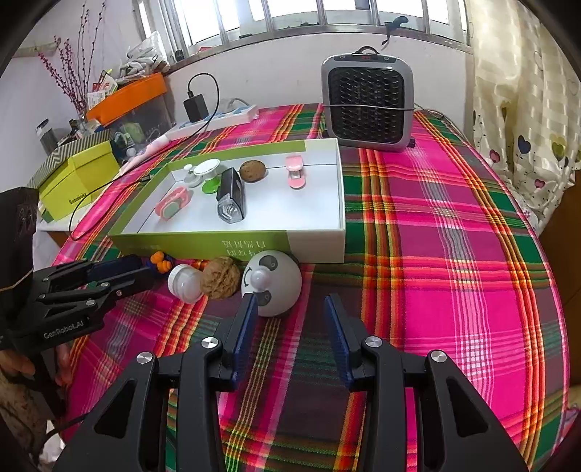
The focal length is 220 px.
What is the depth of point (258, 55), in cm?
44.2
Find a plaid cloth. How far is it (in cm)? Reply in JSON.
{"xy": [446, 266], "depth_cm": 14.2}
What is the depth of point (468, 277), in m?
0.13
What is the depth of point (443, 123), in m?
0.34
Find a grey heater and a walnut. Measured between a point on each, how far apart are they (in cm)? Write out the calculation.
Grey heater: at (368, 89), depth ~ 20.4 cm
Walnut: at (220, 276), depth ~ 14.5 cm
Difference in the image plane ~ 24.5 cm
Depth difference = 20.4 - 14.5 = 5.9 cm
Distance = sqrt(difference in the image plane**2 + depth difference**2) = sqrt(24.5**2 + 5.9**2) = 25.2 cm
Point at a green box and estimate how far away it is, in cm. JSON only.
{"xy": [303, 222], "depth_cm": 19.5}
